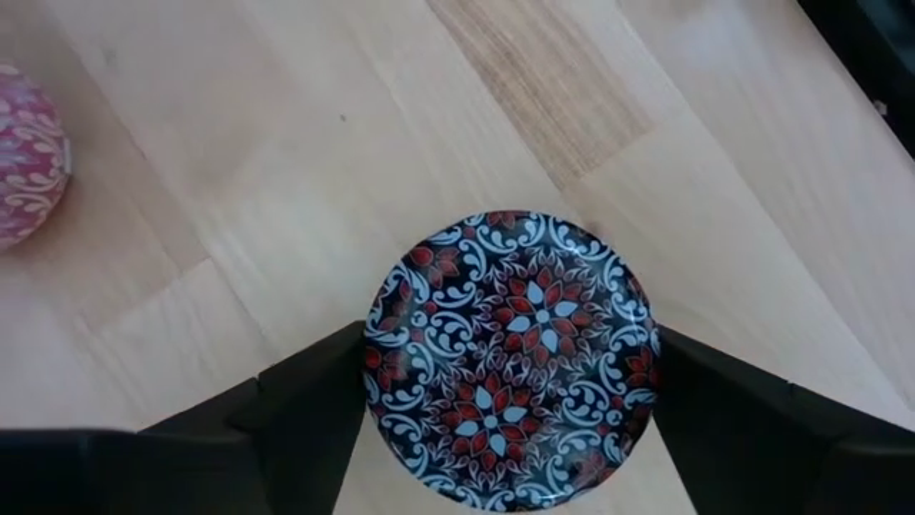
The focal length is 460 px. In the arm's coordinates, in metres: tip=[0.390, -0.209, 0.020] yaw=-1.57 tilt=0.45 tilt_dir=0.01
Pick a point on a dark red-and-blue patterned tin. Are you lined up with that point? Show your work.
Dark red-and-blue patterned tin: pixel (509, 379)
Spot straight below the gripper: (504, 342)
Gap right in the picture ~ -0.001 m
Gap up in the picture ~ -0.007 m
Picture right, in the arm's axes = (cos(yaw), sin(yaw)) = (cos(-1.57), sin(-1.57)) = (0.001, -1.000)
Picture up, in the arm's axes = (-sin(yaw), cos(yaw)) = (1.000, 0.001)
Move = gap right * picture right + gap up * picture up = -0.001 * (0.001, -1.000) + (-0.007) * (1.000, 0.001) = (-0.007, 0.001) m
Goal = tip + move = (0.390, -0.209) + (-0.007, 0.001) = (0.383, -0.208) m
Length of the move = sqrt((-0.007)**2 + 0.001**2) = 0.007 m
Lined up (within 0.02 m)? 0.007 < 0.02, so yes
